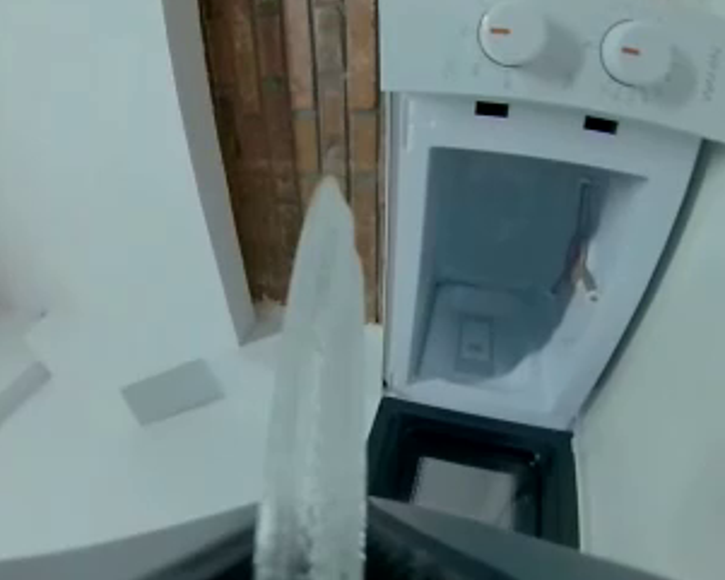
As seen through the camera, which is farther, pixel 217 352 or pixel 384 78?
pixel 217 352

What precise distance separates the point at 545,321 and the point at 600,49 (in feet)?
1.241

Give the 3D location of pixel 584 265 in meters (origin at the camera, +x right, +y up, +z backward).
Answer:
(0.254, 0.030, -0.388)

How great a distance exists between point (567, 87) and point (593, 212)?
0.737 ft

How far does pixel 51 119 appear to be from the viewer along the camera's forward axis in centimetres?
60.1

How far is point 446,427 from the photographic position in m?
0.396

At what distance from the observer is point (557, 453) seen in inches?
14.29

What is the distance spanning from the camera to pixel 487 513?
32.7cm

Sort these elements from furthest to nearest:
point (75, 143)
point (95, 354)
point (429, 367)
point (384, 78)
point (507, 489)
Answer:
point (95, 354) → point (75, 143) → point (429, 367) → point (507, 489) → point (384, 78)

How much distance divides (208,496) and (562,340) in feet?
2.325

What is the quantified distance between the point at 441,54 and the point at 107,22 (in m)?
0.639

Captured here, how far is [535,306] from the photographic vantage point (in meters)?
0.544

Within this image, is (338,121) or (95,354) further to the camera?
(95,354)

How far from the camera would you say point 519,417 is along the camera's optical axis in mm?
396

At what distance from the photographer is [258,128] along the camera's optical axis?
67.7 centimetres

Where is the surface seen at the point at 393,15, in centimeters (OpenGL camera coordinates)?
(2.2, 17.1, -20.0)

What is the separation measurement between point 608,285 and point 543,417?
0.171 m

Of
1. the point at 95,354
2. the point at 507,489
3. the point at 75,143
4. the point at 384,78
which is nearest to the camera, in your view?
the point at 384,78

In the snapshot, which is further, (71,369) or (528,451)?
(71,369)

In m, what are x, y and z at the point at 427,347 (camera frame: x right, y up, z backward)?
(0.091, -0.080, -0.499)

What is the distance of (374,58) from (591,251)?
447 mm

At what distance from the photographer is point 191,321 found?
0.818m

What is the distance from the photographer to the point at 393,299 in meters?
0.363
